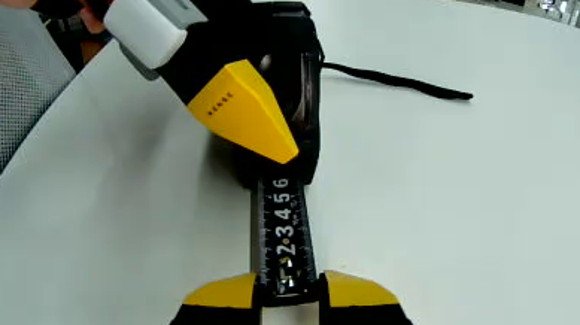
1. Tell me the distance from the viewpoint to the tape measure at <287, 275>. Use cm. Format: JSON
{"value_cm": 11.7}
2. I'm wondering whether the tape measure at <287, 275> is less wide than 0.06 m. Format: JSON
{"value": true}
